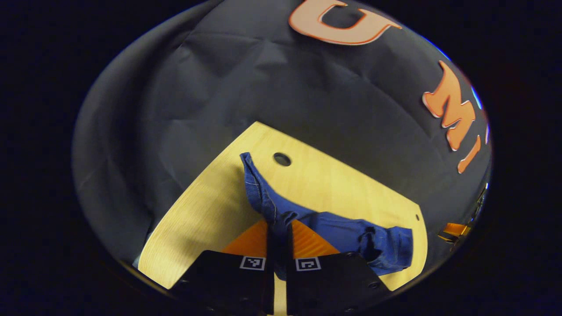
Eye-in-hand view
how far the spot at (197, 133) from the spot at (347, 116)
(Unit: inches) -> 12.3 inches
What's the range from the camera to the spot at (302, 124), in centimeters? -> 25.0 centimeters
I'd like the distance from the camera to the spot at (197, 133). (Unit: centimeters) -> 27.6 centimeters
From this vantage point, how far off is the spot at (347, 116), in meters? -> 0.204 meters
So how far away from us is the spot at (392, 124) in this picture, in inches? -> 6.9 inches
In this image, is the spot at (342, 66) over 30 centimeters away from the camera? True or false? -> false
